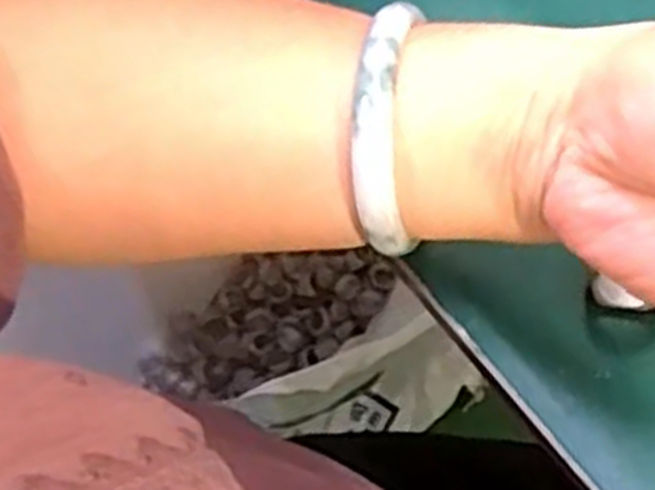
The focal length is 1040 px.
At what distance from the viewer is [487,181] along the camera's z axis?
10.09 inches

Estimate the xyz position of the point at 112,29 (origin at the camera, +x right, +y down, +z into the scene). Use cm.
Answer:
(-5.5, -5.6, 27.4)

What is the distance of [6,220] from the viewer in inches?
11.30

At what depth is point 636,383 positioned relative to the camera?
0.312 meters

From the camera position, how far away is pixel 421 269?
1.074 feet

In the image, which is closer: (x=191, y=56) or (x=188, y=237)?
(x=191, y=56)

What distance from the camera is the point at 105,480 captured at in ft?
0.791

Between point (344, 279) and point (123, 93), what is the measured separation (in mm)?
744

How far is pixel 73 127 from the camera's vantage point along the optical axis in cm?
27.6

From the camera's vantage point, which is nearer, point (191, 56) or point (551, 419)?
point (191, 56)

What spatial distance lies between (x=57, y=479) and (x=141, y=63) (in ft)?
0.341

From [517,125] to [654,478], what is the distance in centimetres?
12.3

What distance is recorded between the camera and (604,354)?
31.6cm

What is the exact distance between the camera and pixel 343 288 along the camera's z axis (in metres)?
1.005

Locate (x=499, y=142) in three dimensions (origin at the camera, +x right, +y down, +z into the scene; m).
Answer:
(0.042, -0.025, 0.251)

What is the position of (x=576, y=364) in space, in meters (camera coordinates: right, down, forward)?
(0.077, 0.037, 0.316)

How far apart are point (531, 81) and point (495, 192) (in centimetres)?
3.0

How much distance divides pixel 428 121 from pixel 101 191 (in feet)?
0.308

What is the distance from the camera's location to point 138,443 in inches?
10.06

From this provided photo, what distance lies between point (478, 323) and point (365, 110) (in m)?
0.098
